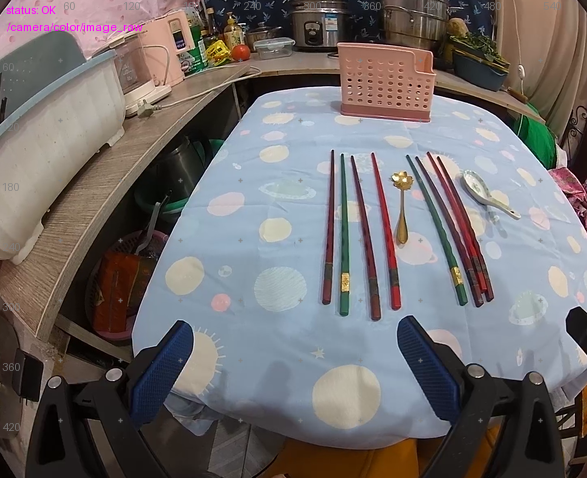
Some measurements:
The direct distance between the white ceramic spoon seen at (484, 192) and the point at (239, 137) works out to 41 centimeters.
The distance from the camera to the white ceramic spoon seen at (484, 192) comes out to 27 centimeters.
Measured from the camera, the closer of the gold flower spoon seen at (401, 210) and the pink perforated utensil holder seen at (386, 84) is the gold flower spoon.
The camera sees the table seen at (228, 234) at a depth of 27 centimeters.
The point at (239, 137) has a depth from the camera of 42 centimeters.
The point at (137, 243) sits 55 centimeters from the camera.
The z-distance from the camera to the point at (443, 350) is 7 centimeters.
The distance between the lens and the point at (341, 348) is 18 centimeters.
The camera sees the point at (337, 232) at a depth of 26 centimeters.
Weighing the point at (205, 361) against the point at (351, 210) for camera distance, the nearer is the point at (205, 361).
